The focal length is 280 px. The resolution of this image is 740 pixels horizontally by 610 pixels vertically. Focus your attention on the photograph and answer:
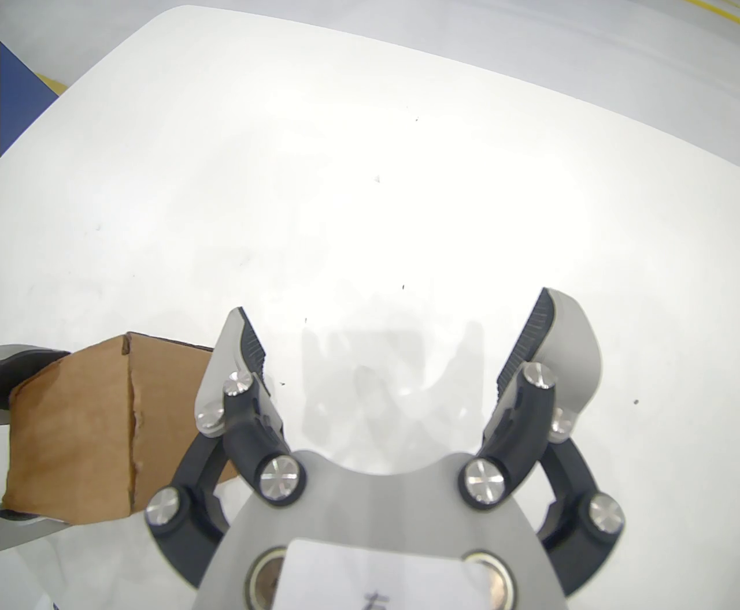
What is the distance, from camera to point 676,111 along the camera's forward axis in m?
1.14

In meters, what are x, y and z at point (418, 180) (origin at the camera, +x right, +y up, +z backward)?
(0.034, 0.101, -0.247)

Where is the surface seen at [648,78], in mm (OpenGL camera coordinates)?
(1273, 1035, -1224)

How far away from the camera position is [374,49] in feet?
1.04

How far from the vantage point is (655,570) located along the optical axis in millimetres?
144

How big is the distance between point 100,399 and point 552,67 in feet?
6.22

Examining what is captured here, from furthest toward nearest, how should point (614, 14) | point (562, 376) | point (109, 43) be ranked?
point (109, 43) > point (614, 14) > point (562, 376)

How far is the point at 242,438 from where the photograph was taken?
0.226 ft

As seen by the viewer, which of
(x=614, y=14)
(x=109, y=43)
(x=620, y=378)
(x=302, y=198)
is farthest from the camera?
(x=109, y=43)

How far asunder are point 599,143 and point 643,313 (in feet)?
0.54

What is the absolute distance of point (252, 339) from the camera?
0.341ft

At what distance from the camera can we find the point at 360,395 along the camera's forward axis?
0.619ft

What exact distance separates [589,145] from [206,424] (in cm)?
34.6

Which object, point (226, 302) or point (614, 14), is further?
point (614, 14)

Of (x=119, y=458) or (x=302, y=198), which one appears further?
(x=302, y=198)

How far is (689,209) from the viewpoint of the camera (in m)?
0.22

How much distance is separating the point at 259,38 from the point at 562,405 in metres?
0.51

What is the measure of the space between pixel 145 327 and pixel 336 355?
0.538ft

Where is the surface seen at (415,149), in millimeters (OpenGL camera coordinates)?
(33, 136, -259)

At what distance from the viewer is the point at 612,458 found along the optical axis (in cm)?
16.7

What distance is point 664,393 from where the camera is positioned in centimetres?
17.8

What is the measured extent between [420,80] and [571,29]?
1.89m

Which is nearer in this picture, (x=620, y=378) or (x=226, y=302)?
(x=620, y=378)
